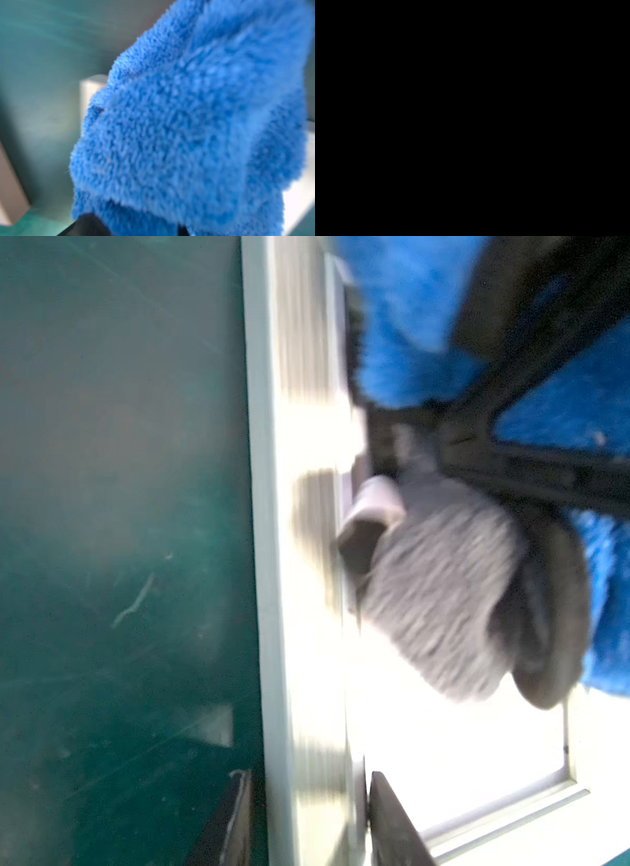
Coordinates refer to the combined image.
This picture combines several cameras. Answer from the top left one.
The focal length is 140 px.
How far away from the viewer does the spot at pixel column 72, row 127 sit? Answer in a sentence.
The z-distance from the camera to the spot at pixel column 72, row 127 is 11.5 centimetres.
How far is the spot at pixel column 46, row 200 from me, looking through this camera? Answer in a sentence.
The range from the camera to the spot at pixel column 46, row 200 is 15.0 centimetres.
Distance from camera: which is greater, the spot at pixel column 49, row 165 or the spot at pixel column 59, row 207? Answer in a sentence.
Between the spot at pixel column 49, row 165 and the spot at pixel column 59, row 207, the one lying at greater depth is the spot at pixel column 59, row 207.
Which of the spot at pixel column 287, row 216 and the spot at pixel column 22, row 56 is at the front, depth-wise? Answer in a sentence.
Depth-wise, of the spot at pixel column 287, row 216 and the spot at pixel column 22, row 56, the nearer is the spot at pixel column 22, row 56.
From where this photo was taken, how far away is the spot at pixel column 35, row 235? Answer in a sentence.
From the lens, the spot at pixel column 35, row 235 is about 17.8 centimetres away.
